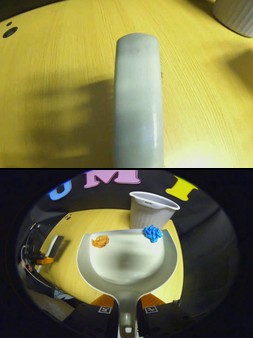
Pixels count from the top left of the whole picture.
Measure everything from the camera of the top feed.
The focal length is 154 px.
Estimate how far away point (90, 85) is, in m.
0.21
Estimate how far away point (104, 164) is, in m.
0.17
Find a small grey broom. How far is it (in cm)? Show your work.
Pixel: (137, 108)
Opposite edges: (113, 153), (163, 153)
Apparent size = 163 - 113 = 50 px
Actual size: about 3.1 cm
Depth = focal length * actual size / apparent size = 154 * 3.1 / 50 = 9.5 cm
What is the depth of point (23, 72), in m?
0.20
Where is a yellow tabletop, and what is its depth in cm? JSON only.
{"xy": [43, 84], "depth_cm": 20.4}
